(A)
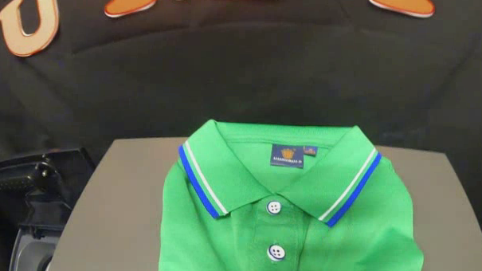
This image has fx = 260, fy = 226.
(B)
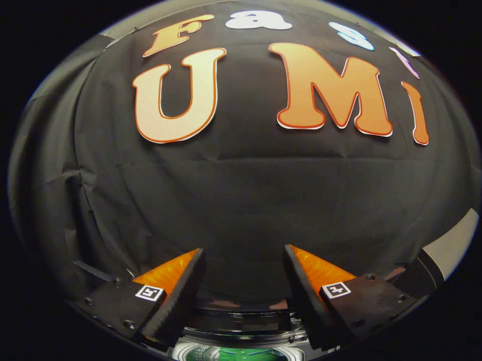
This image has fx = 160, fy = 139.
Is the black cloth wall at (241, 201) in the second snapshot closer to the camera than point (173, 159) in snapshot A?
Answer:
no
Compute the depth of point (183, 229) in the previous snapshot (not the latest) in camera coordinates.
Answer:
16.3 cm
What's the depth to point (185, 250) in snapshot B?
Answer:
50.6 cm
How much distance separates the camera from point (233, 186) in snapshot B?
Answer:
41.8 cm
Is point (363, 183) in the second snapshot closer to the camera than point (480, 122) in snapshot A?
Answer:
yes
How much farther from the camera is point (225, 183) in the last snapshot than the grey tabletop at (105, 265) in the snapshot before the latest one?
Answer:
25.0 cm
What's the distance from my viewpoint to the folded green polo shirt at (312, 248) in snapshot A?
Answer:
14.7 cm
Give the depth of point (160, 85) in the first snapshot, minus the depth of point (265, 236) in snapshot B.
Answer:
20.6 cm
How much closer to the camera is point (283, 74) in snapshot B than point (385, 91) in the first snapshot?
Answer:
26.4 cm
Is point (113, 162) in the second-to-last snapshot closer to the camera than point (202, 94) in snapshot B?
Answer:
yes
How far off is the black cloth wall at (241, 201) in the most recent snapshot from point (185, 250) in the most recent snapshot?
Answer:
30.3 cm
